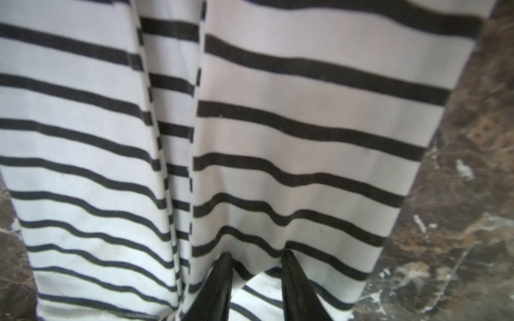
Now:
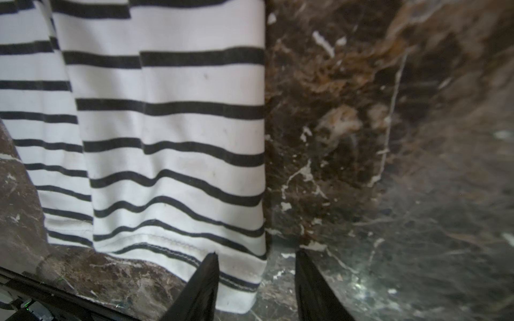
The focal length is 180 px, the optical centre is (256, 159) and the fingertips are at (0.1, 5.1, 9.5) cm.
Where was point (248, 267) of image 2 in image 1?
out of view
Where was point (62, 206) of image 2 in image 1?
[72, 291]
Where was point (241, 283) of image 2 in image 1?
out of view
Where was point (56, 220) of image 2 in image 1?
[59, 308]
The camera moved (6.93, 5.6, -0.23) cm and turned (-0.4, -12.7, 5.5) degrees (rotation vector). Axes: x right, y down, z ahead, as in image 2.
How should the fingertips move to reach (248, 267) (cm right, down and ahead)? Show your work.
Same point in image 1: out of view, so can't triangulate
Estimated depth ≈ 10.3 cm
Right of the camera ≈ -0.5 cm
Down from the camera ≈ 5.8 cm
From the fingertips = (right, down, depth) - fingertips = (-0.5, 5.8, 10.3) - (0.1, 5.1, 9.5) = (-0.6, 0.7, 0.8) cm
Would the fingertips close on that exact spot? maybe
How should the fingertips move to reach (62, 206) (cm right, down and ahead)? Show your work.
Same point in image 1: (72, 291)
Lens distortion: small
Without the rotation = (72, 291) rotated by (0.4, 12.7, -5.5) degrees = (150, 281)
Disparity in x = 150 - 62 = 88 px
Pixels from centre = 150 - 256 = -106 px
Depth = (focal length · move right - pixels from centre · move ahead) / disparity = (180 · 6.93 - (-106) · (-0.23)) / 88 = (1247.4 - 24.38) / 88 = 1223.02 / 88 = 13.9 cm
Right of the camera ≈ -15.0 cm
Down from the camera ≈ 3.4 cm
From the fingertips = (right, down, depth) - fingertips = (-15.0, 3.4, 13.9) - (0.1, 5.1, 9.5) = (-15.1, -1.7, 4.4) cm
Would the fingertips close on that exact spot? no
